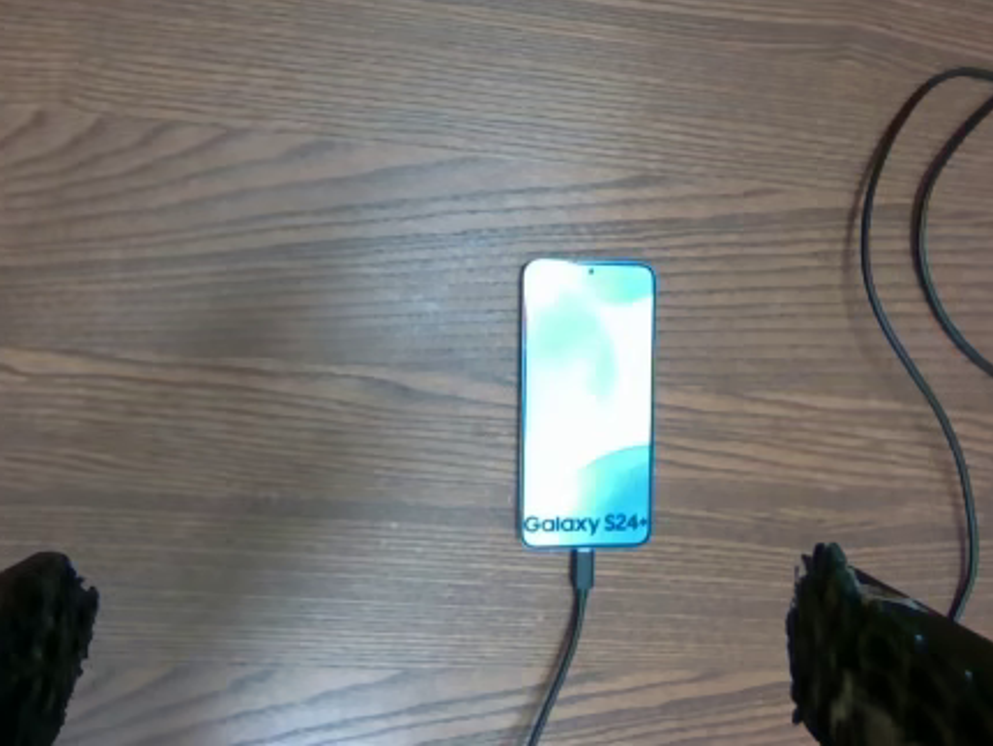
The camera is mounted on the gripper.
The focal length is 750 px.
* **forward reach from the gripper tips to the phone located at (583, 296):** 0.310 m
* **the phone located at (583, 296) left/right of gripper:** right
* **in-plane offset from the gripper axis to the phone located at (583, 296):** right 0.073 m, then down 0.093 m
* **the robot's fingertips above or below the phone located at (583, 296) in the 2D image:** below
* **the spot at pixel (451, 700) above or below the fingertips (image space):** below
